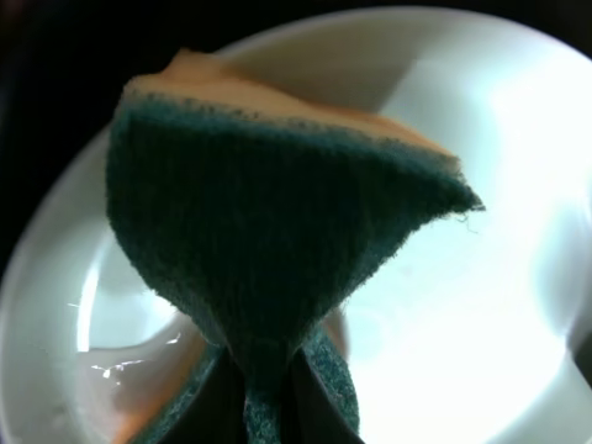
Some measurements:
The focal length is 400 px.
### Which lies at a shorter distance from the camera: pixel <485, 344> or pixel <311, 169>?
pixel <311, 169>

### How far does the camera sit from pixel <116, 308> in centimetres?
10.2 cm

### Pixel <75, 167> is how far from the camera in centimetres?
8.1 cm

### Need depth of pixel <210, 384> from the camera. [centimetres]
7.0 cm

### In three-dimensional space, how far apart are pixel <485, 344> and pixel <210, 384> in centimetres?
10.6 cm

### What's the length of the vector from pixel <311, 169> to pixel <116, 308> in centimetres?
6.5 cm

